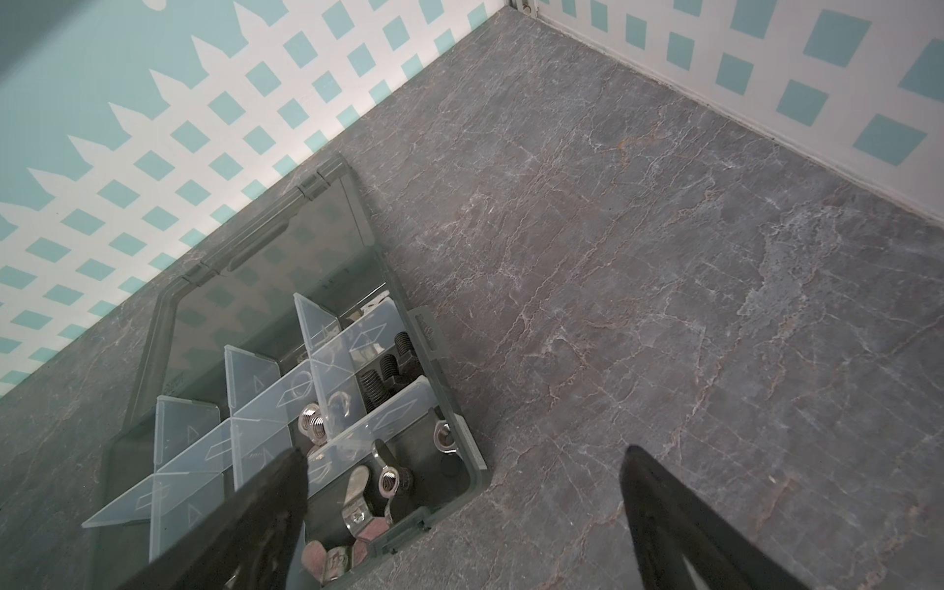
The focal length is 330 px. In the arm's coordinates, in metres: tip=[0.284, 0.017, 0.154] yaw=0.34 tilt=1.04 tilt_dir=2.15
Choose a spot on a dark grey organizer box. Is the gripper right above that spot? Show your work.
Dark grey organizer box: pixel (306, 249)
Spot straight below the gripper: (543, 479)
Offset right in the picture ≈ -0.248 m
Offset up in the picture ≈ 0.225 m
Picture right, in the arm's axes = (cos(yaw), sin(yaw)) = (cos(0.34), sin(0.34)) = (0.943, 0.333)
Picture up, in the arm's axes = (-sin(yaw), cos(yaw)) = (-0.333, 0.943)
Move = offset right × picture right + offset up × picture up = -0.248 × (0.943, 0.333) + 0.225 × (-0.333, 0.943) = (-0.309, 0.130) m
Target = tip + move = (0.284, 0.017) + (-0.309, 0.130) = (-0.025, 0.147) m
Length of the move = √((-0.309)² + 0.130²) = 0.335 m
Lined up (within 0.02 m)? 0.335 ≥ 0.02, so no
